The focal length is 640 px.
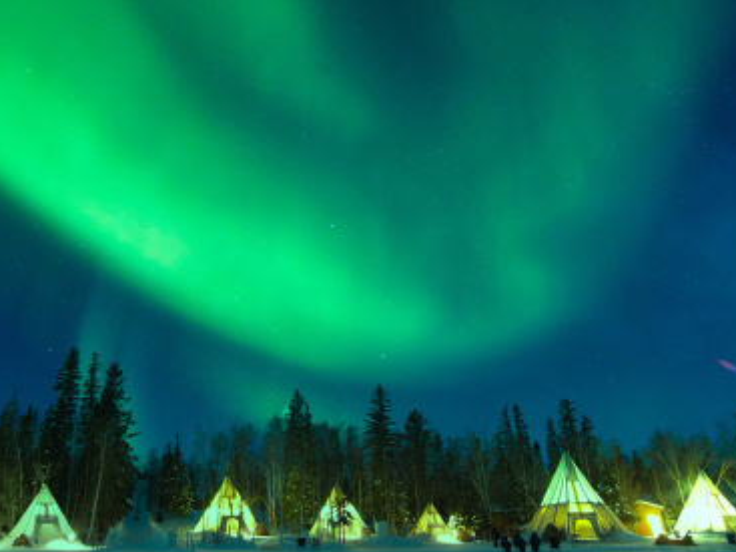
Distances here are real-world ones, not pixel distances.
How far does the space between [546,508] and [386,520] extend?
2608 cm

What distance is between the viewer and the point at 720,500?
2300 inches

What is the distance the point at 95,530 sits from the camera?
158 feet

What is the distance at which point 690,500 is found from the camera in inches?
2323

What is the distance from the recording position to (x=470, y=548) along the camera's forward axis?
4655cm

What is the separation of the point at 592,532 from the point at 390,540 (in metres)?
15.2

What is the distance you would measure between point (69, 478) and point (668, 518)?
6118cm

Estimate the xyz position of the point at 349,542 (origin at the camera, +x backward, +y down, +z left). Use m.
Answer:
(-53.16, 22.00, 1.90)

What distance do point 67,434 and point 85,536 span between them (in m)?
13.0

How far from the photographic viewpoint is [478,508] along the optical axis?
7780cm

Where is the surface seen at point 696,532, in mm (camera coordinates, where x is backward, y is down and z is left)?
(-58311, 21353, -26438)

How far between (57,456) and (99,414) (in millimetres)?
5667

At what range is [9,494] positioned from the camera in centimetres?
5186

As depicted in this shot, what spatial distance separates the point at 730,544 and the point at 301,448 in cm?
4889

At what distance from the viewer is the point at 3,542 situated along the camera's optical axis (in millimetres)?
39386

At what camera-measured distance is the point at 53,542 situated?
39599mm

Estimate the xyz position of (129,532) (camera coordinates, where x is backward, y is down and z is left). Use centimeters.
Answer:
(-6202, 2619, 2437)

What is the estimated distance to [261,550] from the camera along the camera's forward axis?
44121 mm
